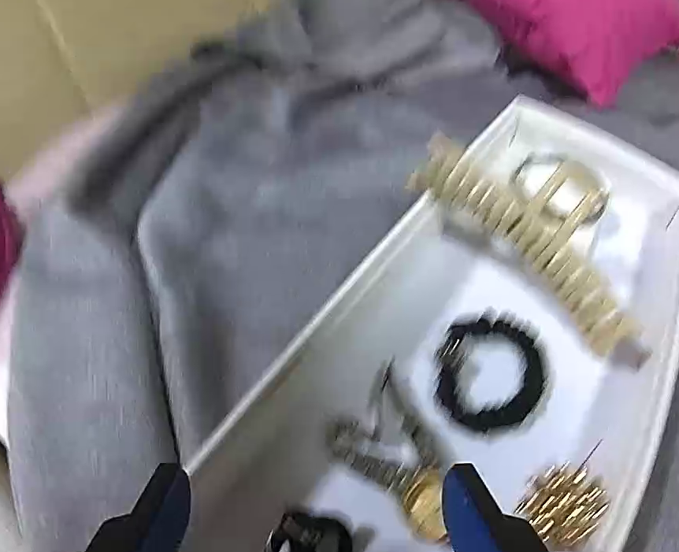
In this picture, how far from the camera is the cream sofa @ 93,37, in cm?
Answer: ~34.4 cm
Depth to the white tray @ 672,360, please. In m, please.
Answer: ~0.164 m
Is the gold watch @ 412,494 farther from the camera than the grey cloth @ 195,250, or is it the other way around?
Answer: the grey cloth
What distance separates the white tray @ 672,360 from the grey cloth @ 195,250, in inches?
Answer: ~9.1 in
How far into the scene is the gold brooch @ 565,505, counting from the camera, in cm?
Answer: ~15.1 cm
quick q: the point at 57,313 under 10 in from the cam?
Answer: yes
